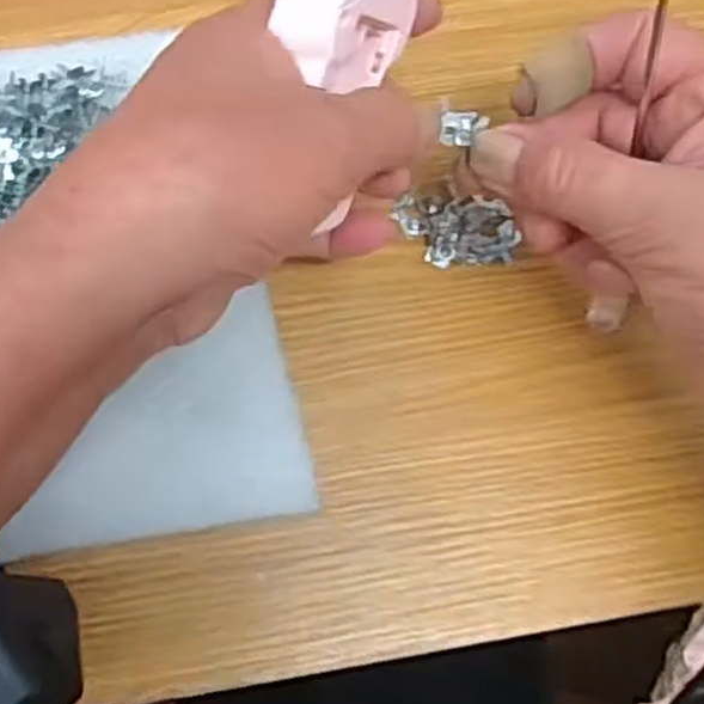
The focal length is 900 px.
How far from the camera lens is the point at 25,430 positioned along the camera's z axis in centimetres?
20.7

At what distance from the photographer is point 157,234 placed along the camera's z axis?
7.84 inches

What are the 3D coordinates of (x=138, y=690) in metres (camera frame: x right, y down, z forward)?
(-0.069, 0.104, 0.290)

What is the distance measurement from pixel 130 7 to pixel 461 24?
0.134 meters

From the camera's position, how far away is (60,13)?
13.25 inches

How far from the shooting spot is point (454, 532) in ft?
1.048

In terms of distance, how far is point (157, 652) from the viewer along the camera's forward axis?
0.293 metres

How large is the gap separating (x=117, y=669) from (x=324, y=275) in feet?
0.480

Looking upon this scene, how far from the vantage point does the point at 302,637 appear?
0.307m

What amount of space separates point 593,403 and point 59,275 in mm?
209

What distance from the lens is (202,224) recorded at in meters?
0.203

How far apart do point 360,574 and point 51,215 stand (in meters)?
0.168

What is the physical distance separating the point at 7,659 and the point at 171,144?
0.375 feet

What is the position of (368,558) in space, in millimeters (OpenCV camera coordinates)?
(3, 66, 312)

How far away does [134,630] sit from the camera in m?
0.292

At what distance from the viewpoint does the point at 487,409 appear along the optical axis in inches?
13.07

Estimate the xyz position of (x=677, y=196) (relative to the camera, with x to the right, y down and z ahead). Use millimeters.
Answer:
(83, -42, 251)

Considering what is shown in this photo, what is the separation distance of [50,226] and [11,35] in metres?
0.179
